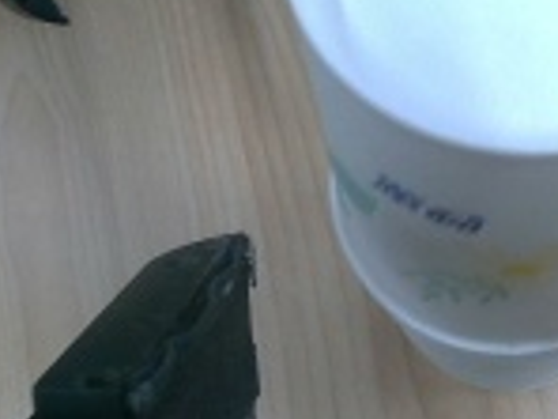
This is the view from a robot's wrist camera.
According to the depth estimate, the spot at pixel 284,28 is 0.30m from the camera.
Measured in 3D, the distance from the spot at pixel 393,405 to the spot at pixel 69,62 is 0.17m.
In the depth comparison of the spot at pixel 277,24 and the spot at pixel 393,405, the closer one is the spot at pixel 393,405.
